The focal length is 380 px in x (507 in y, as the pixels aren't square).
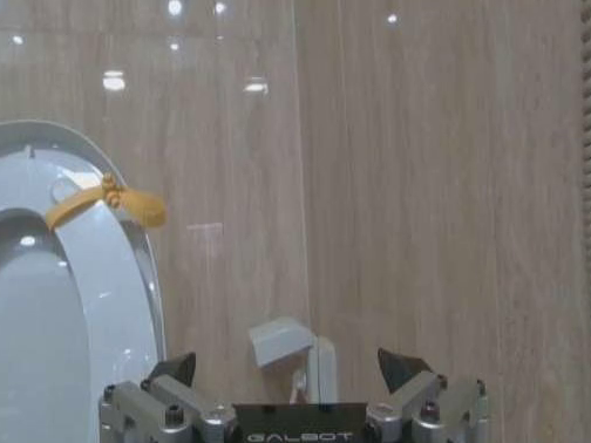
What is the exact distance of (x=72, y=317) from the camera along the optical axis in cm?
49.0

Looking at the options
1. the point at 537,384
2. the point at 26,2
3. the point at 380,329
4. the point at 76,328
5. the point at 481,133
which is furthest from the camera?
the point at 26,2

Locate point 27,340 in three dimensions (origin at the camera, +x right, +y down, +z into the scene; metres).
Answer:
(-0.352, 0.117, 0.470)

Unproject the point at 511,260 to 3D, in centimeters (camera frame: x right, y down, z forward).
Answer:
(19.9, 2.8, 36.0)

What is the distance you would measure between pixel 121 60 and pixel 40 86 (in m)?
0.164

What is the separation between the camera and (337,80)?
73.6cm

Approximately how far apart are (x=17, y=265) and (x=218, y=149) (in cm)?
44.2

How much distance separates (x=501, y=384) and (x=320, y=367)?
0.376 metres

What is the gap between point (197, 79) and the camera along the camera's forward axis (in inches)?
33.45

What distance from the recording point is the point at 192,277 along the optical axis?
0.791m

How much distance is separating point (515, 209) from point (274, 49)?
2.218 ft

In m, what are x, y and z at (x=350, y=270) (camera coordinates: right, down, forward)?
(0.097, 0.067, 0.691)

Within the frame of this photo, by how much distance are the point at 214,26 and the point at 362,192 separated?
48.2 centimetres

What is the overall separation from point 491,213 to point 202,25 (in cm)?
71.3

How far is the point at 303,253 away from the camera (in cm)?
86.4

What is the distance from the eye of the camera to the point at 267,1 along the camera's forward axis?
36.32 inches

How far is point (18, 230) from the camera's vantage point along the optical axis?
493 mm

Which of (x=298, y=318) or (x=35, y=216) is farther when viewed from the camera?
(x=298, y=318)

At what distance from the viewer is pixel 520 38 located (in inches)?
13.94

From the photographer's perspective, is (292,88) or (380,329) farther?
(292,88)

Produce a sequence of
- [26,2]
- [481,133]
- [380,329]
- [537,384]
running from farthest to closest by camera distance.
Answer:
[26,2] > [380,329] > [481,133] > [537,384]

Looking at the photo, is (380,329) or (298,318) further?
(298,318)

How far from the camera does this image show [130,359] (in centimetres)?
42.7
